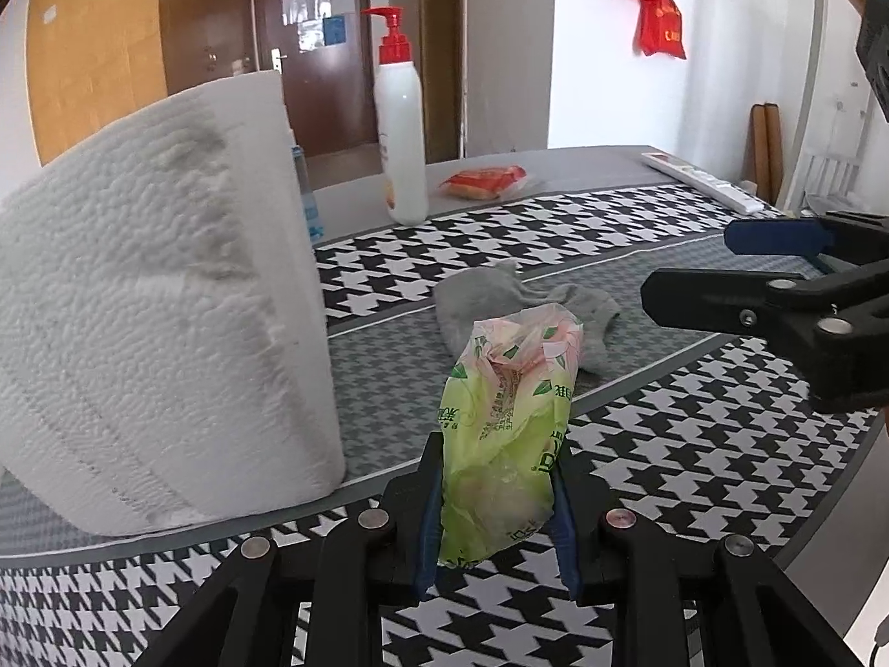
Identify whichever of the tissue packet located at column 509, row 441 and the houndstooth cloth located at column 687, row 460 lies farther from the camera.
the houndstooth cloth

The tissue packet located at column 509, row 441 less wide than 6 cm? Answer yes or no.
yes

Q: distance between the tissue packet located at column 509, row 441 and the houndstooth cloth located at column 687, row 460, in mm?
117 mm

